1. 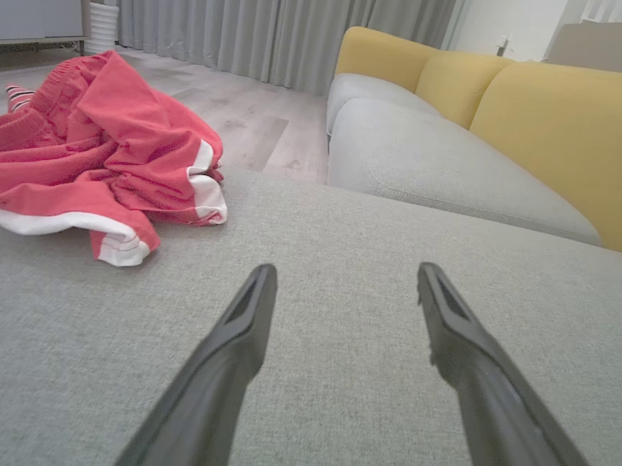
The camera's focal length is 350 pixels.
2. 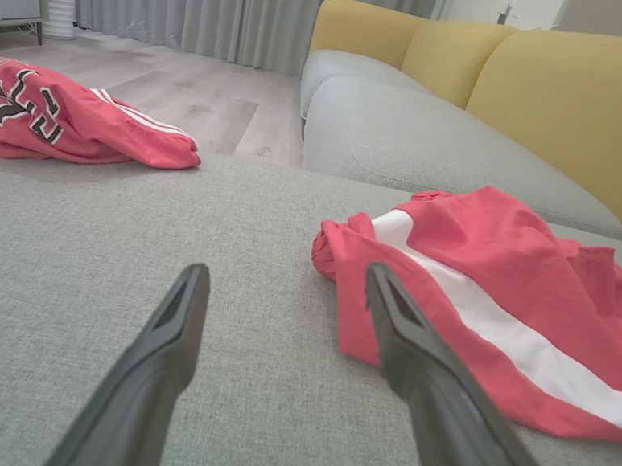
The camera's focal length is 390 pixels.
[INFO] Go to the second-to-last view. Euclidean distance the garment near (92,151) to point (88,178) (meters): 0.029
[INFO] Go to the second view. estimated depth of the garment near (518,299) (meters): 0.247
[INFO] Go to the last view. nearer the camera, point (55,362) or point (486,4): point (55,362)
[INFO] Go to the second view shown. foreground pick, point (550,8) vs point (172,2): point (550,8)
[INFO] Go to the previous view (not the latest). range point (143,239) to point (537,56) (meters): 2.148
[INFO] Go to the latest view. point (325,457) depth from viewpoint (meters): 0.171
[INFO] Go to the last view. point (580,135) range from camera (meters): 0.988
